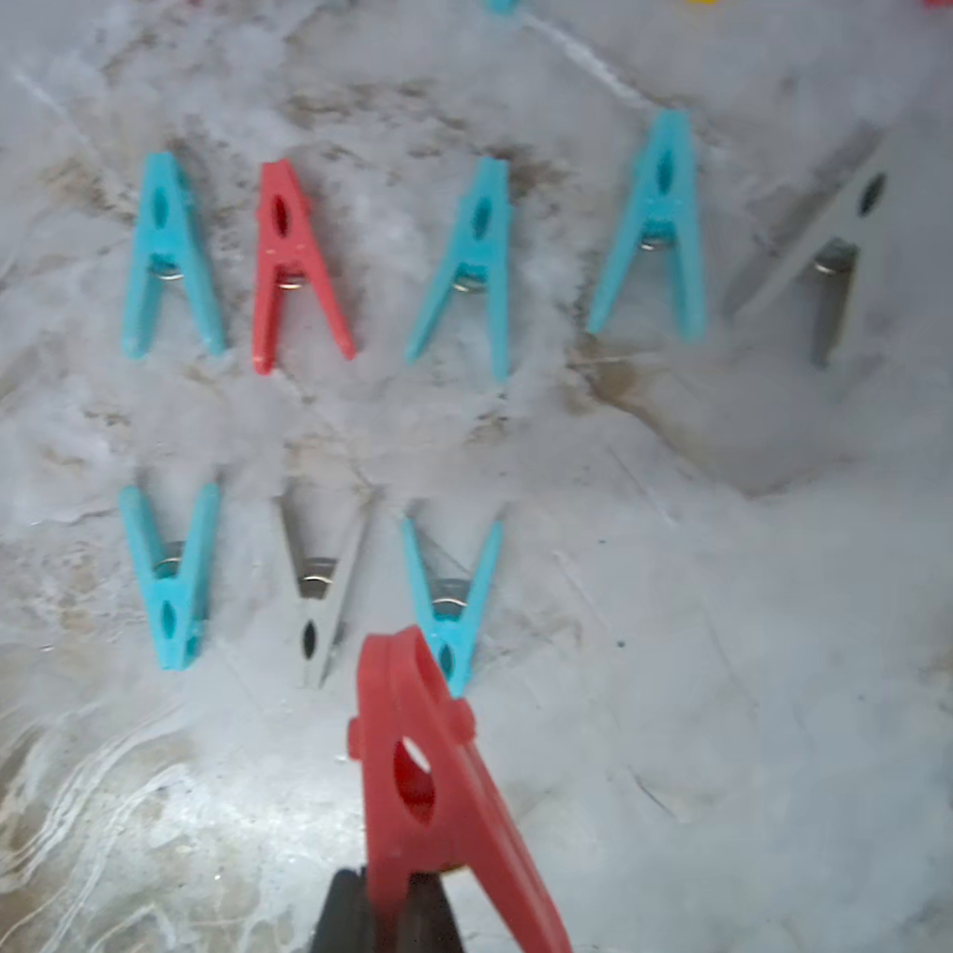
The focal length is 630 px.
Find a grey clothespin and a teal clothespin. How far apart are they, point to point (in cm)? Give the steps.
Grey clothespin: at (842, 248), depth ≈ 17.0 cm
Teal clothespin: at (660, 221), depth ≈ 17.1 cm
Gap in the image plane ≈ 4.9 cm
Depth gap = 17.1 − 17.0 = 0.1 cm
Total distance = √(gap in the image plane² + depth gap²) = √(4.9² + 0.1²) = 4.9 cm
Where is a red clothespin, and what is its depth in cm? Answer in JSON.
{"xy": [417, 844], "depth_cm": 8.4}
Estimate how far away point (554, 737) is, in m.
0.20
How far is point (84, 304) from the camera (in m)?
0.20
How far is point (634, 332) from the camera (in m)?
0.18
